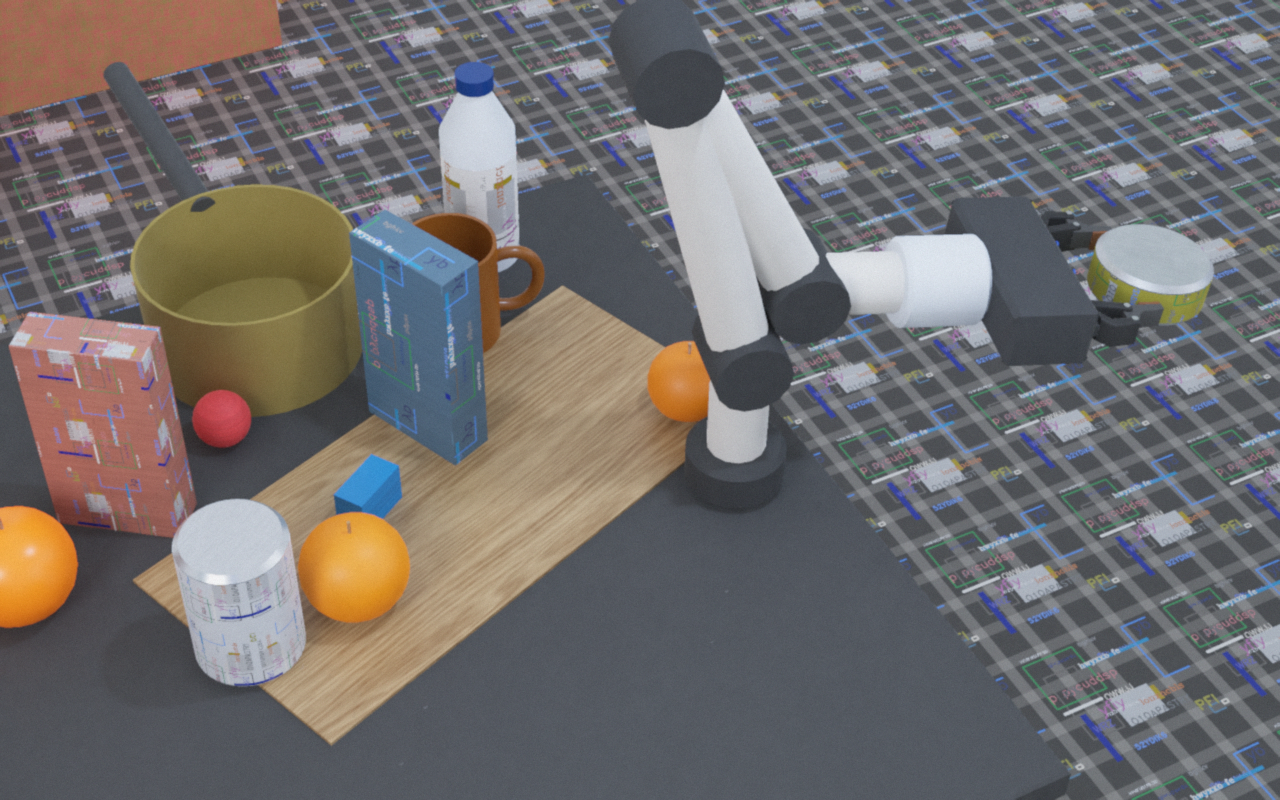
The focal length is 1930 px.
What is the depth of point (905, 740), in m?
1.262
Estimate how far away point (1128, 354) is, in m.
2.881
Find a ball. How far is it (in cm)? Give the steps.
Position in the image: (221, 418)
Edges: (201, 398), (241, 439)
Apparent size = √((241 − 201)² + (439 − 398)²) = 57 px
True size ≈ 4.2 cm
Distance from the camera = focal length × true size / apparent size = 1930 × 4.2 / 57 = 142.2 cm
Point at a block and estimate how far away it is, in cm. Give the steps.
Position in the image: (370, 489)
Edges: (351, 475), (389, 510)
Apparent size = √((389 − 351)² + (510 − 475)²) = 52 px
True size ≈ 3.8 cm
Distance from the camera = focal length × true size / apparent size = 1930 × 3.8 / 52 = 141.0 cm
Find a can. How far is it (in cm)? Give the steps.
Position in the image: (1151, 270)
Edges: (1095, 248), (1206, 295)
Apparent size = √((1206 − 1095)² + (295 − 248)²) = 121 px
True size ≈ 8.4 cm
Distance from the camera = focal length × true size / apparent size = 1930 × 8.4 / 121 = 134.0 cm
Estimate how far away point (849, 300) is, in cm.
132.4
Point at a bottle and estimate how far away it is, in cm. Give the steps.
Position in the image: (480, 156)
Edges: (474, 62), (480, 219)
Apparent size = √((480 − 474)² + (219 − 62)²) = 157 px
True size ≈ 12.9 cm
Distance from the camera = focal length × true size / apparent size = 1930 × 12.9 / 157 = 158.6 cm
